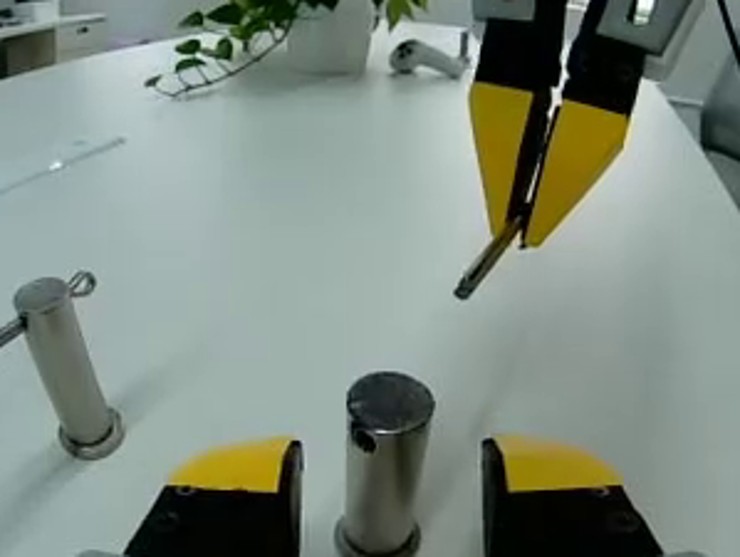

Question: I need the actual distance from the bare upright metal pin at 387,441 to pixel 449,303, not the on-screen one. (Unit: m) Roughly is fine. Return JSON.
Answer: {"result_m": 0.16}

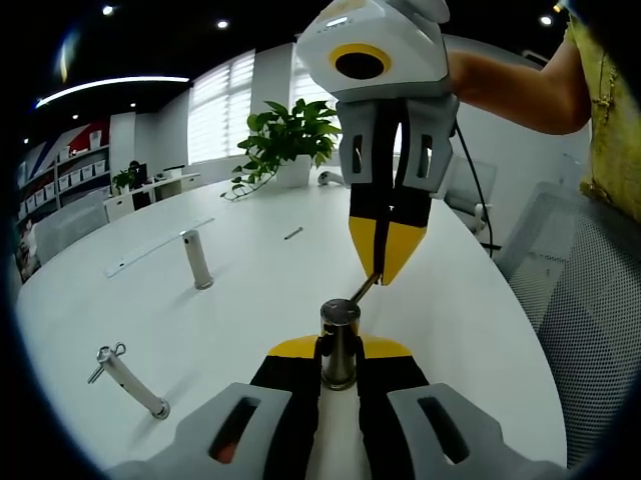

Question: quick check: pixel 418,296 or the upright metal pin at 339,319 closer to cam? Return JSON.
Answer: {"result": "upright metal pin at 339,319"}

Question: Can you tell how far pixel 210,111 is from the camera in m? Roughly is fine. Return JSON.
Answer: {"result_m": 2.61}

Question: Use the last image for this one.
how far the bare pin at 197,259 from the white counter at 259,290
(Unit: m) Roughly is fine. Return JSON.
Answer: {"result_m": 0.08}

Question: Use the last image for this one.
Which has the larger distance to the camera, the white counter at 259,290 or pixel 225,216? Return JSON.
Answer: {"result": "pixel 225,216"}

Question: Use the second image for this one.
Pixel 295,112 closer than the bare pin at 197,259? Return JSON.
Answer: {"result": false}

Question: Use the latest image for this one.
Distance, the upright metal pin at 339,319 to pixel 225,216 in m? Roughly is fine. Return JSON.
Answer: {"result_m": 0.46}

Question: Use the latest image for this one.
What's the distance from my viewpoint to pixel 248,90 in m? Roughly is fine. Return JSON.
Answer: {"result_m": 2.30}

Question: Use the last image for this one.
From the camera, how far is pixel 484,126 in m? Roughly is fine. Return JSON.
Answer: {"result_m": 1.57}

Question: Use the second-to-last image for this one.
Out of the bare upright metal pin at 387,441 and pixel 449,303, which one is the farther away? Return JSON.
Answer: {"result": "pixel 449,303"}

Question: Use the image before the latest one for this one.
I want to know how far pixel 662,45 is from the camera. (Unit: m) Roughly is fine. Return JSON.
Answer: {"result_m": 0.12}

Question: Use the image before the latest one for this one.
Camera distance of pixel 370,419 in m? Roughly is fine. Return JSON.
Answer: {"result_m": 0.11}

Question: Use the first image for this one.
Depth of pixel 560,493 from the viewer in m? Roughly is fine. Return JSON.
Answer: {"result_m": 0.09}

